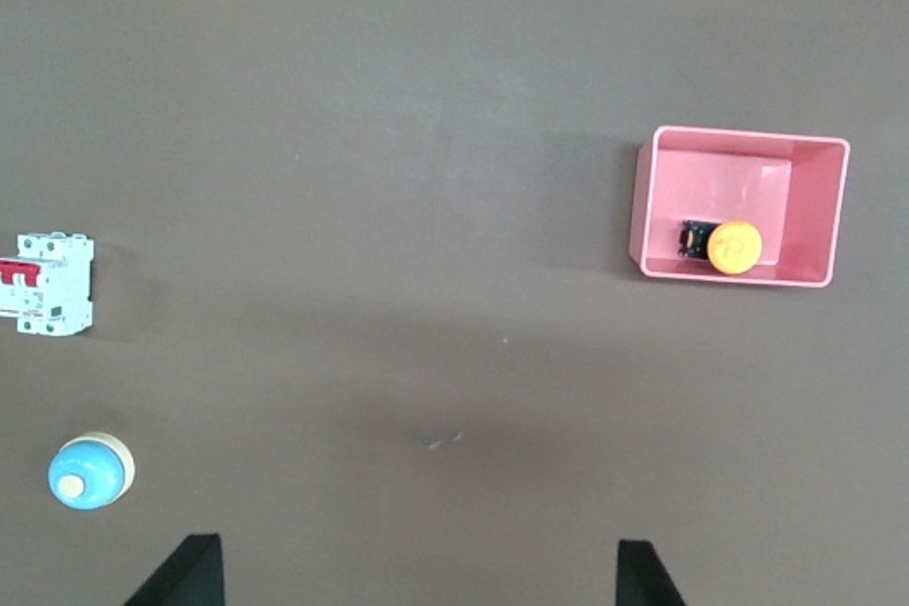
1. In the wrist camera image, what side-to-side and up-down translation aligns the tool tip with the button at (738, 248) in cm?
20.5cm right, then 6.9cm up
2. distance from camera to the button at (738, 248) in cm?
about 47.7cm
